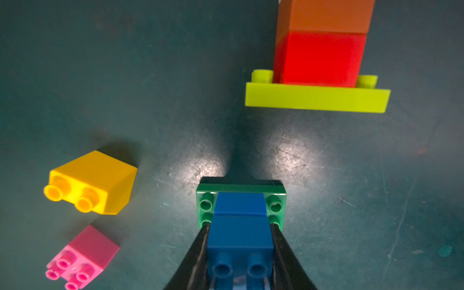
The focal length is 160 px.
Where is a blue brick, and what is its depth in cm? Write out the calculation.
Pixel: (235, 203)
Endpoints: (215, 203), (265, 204)
Size in pixels = sqrt((265 - 215)^2 + (204 - 203)^2) = 50 px
True size ≈ 3.1 cm
Depth = focal length * true size / size in pixels = 160 * 3.1 / 50 = 9.9 cm
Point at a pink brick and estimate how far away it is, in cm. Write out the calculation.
Pixel: (84, 258)
Endpoints: (66, 245), (97, 275)
Size in pixels = sqrt((97 - 66)^2 + (275 - 245)^2) = 43 px
True size ≈ 3.2 cm
Depth = focal length * true size / size in pixels = 160 * 3.2 / 43 = 11.9 cm
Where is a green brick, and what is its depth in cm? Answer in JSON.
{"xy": [274, 192], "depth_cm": 11.4}
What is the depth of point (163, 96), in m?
0.11
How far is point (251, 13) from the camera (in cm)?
9.2
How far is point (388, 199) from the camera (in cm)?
12.4
